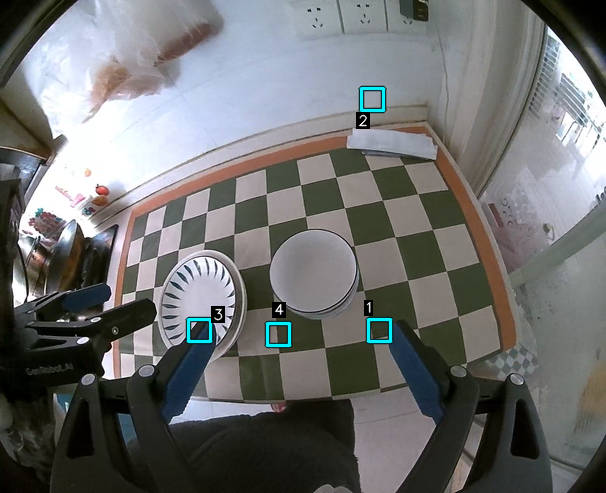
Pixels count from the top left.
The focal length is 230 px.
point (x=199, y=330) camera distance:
0.100 metres.
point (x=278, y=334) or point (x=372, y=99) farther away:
Point (x=372, y=99).
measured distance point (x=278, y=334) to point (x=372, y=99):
0.524 metres.
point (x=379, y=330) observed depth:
0.329 metres.
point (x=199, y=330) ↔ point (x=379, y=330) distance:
0.290 metres.
